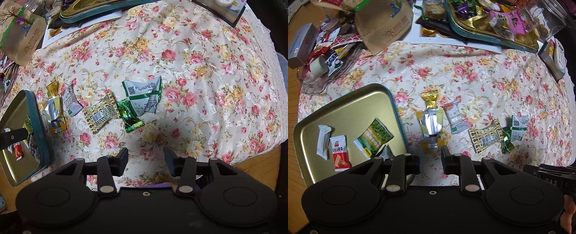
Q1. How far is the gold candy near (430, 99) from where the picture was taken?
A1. approx. 24.8cm

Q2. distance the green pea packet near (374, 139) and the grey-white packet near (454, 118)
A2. approx. 15.5cm

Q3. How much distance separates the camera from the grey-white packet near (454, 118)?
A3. approx. 24.9cm

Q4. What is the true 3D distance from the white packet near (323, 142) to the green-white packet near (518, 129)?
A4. approx. 41.6cm

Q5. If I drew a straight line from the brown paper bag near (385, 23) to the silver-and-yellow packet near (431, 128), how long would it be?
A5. approx. 23.3cm

